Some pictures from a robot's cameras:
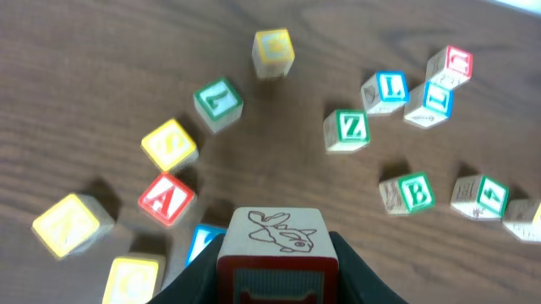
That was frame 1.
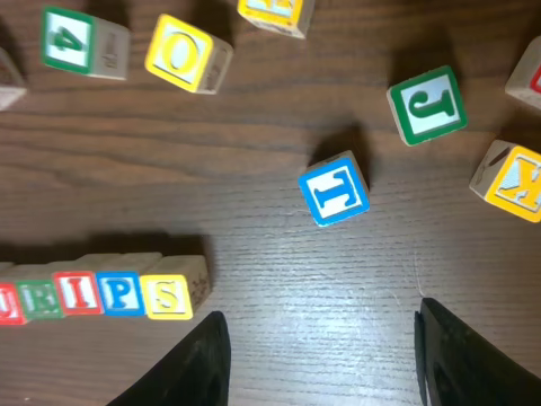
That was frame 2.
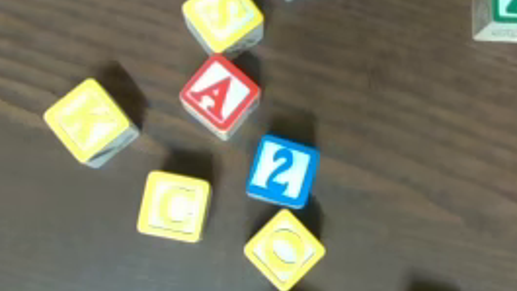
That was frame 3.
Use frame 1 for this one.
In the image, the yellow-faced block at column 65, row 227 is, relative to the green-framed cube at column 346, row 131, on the left.
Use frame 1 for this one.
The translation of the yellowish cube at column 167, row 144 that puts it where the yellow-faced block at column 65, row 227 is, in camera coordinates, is 59mm to the left, 55mm down and 25mm back.
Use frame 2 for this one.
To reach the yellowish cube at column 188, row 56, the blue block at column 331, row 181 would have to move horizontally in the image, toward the left.
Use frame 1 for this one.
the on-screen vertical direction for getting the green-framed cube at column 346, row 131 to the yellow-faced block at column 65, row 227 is down
